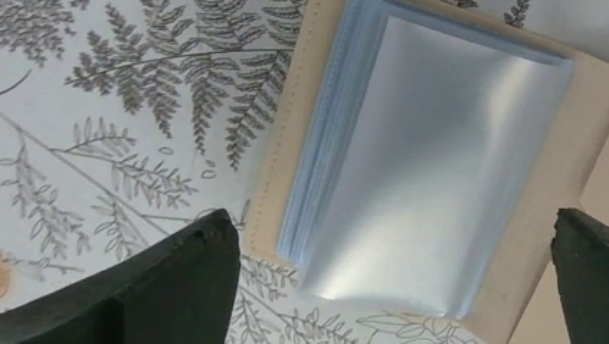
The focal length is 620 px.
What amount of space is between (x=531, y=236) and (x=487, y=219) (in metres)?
0.02

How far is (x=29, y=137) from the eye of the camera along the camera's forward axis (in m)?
0.24

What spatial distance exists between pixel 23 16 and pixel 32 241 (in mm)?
86

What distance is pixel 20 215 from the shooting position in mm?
254

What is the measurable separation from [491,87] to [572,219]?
61 millimetres

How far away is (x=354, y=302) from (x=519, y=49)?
0.10 meters

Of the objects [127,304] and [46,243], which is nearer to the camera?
[127,304]

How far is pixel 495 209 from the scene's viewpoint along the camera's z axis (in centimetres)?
20.3

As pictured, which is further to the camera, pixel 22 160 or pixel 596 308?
pixel 22 160

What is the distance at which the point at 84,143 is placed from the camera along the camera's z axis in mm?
235

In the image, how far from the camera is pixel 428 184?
20.3cm

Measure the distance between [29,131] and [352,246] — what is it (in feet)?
0.41

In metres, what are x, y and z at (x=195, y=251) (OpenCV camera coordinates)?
(-0.020, 0.015, 0.123)

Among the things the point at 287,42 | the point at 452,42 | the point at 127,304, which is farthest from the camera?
the point at 287,42

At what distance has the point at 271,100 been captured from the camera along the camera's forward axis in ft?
0.69

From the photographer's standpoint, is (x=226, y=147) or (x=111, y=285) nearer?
(x=111, y=285)

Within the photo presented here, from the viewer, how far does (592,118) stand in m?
0.18

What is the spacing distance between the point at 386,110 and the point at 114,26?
9.5cm

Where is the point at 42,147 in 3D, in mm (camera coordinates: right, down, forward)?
(-93, -9, 240)

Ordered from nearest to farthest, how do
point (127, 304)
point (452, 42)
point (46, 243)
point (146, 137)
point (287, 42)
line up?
point (127, 304) < point (452, 42) < point (287, 42) < point (146, 137) < point (46, 243)

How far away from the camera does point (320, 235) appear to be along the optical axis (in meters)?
0.21

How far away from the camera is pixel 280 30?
20.2 centimetres

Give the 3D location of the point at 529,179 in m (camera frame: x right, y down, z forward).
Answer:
(0.074, 0.002, 0.196)
